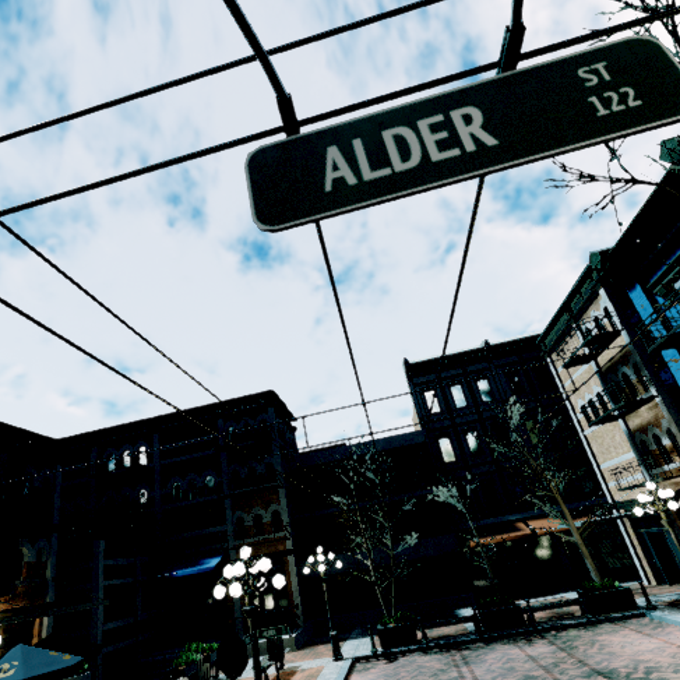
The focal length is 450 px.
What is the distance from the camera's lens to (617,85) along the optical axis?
189 cm

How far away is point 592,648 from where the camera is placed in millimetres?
12439

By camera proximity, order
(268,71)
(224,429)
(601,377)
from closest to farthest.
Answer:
(268,71)
(601,377)
(224,429)

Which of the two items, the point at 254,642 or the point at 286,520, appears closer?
the point at 254,642

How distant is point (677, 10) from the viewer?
199 centimetres

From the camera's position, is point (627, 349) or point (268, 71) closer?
point (268, 71)

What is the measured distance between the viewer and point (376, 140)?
6.37 feet

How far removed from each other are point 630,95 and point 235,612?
969 inches

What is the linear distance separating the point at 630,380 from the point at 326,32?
20.1m

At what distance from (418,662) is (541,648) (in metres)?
3.62

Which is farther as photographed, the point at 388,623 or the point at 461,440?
the point at 461,440

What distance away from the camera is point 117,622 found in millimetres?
18303

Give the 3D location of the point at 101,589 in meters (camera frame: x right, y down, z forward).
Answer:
(-10.09, 10.50, 17.55)

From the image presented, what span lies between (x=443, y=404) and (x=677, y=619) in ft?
50.5

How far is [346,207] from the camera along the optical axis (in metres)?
1.81

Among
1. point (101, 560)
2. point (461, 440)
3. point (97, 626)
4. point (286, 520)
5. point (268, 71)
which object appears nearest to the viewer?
point (268, 71)

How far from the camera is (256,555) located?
2207cm

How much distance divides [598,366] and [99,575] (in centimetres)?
2302

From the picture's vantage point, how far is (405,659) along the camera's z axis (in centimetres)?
1441

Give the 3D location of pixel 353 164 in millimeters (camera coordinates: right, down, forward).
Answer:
(45, -730, 1904)

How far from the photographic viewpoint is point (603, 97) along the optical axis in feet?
6.15

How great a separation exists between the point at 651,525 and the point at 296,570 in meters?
15.6

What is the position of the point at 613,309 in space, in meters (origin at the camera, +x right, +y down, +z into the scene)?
(10.24, -1.13, 17.99)
